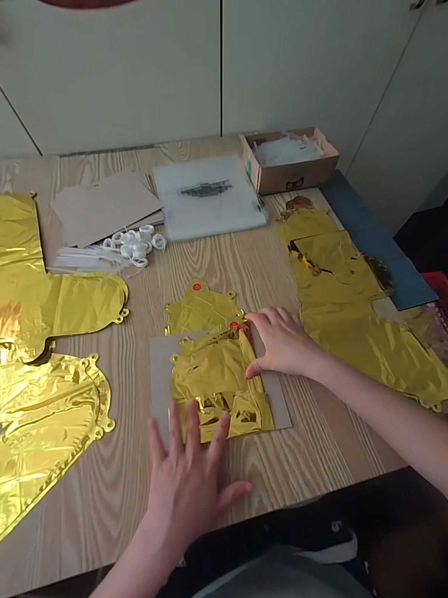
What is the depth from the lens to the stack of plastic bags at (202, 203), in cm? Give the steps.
Edge pixels: (162, 208), (256, 193)
Real size across the line of sight ~ 21.3 cm
Size in pixels = sqrt((256 - 162)**2 + (208 - 193)**2) = 95 px
Focal length ~ 260 px
Depth = focal length * real size / size in pixels = 260 * 21.3 / 95 = 58.3 cm
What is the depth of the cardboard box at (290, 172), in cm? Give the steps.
Edge pixels: (245, 167), (339, 153)
Real size across the line of sight ~ 21.7 cm
Size in pixels = sqrt((339 - 245)**2 + (167 - 153)**2) = 95 px
Depth = focal length * real size / size in pixels = 260 * 21.7 / 95 = 59.4 cm
